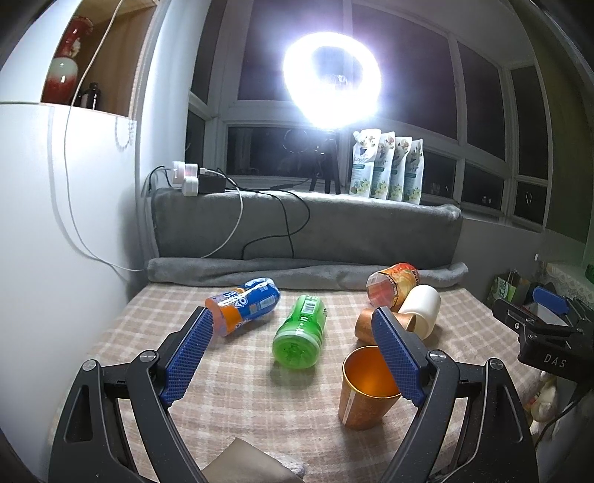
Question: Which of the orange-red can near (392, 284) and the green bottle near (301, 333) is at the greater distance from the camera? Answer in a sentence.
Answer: Between the orange-red can near (392, 284) and the green bottle near (301, 333), the more distant from the lens is the orange-red can.

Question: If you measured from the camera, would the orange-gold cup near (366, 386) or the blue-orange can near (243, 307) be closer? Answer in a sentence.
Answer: In the comparison between the orange-gold cup near (366, 386) and the blue-orange can near (243, 307), the closer to the camera is the orange-gold cup.

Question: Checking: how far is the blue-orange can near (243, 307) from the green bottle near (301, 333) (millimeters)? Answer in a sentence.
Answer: Going straight from the blue-orange can near (243, 307) to the green bottle near (301, 333) covers 114 mm.

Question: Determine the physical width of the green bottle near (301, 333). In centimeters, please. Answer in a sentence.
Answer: A grasp on the green bottle near (301, 333) requires a jaw opening of about 6.0 cm.

